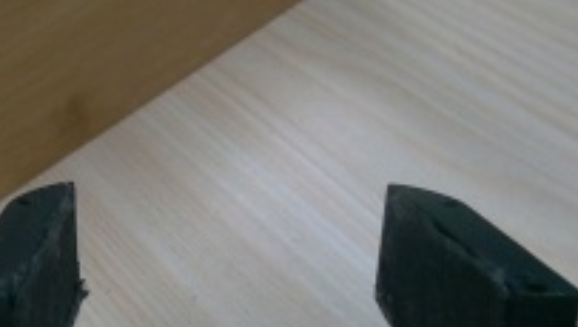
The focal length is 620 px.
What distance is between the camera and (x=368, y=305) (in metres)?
0.180

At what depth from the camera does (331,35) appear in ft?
0.794

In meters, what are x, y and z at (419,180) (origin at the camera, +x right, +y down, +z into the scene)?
(0.040, 0.006, 0.207)

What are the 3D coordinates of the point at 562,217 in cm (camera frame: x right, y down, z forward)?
(8.1, 1.7, 20.3)

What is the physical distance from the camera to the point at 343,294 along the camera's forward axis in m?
0.181

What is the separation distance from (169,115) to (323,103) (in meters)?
0.054

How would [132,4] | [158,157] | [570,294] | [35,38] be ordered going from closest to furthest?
[570,294] < [35,38] < [132,4] < [158,157]

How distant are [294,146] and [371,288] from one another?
0.054m

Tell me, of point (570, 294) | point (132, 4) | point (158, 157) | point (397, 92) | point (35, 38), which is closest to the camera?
point (570, 294)

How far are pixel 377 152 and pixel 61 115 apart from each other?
0.103m

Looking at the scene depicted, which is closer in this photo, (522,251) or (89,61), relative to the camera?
(522,251)

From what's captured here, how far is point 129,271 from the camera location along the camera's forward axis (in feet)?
0.584

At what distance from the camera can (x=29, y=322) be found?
0.225 ft

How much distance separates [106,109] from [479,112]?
126 millimetres

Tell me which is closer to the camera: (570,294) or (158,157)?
(570,294)

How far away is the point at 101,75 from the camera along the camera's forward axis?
0.187 metres

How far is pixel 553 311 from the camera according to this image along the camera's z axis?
7.4cm

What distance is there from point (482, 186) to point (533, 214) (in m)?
0.017

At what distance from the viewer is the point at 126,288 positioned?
175 millimetres

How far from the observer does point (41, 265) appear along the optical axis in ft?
0.242

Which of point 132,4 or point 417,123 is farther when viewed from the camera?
point 417,123

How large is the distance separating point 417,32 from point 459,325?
0.179 meters

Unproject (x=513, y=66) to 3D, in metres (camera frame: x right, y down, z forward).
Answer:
(0.078, -0.034, 0.239)
